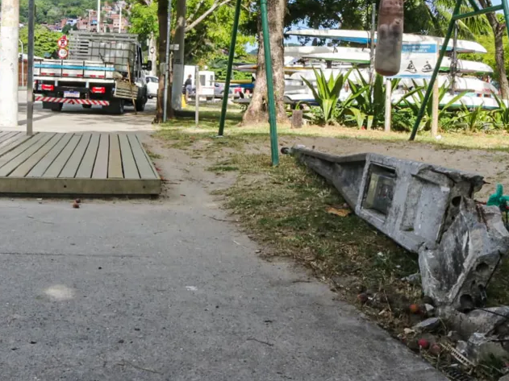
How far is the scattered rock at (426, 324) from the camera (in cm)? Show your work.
Edge pixels: (414, 330), (440, 319)
True size ~ 12.9 cm
Size in the image = sqrt((440 - 414)**2 + (330 - 319)**2) = 28 px
Focal length ~ 740 px
Depth = focal length * true size / size in the image = 740 * 12.9 / 28 = 340.9 cm
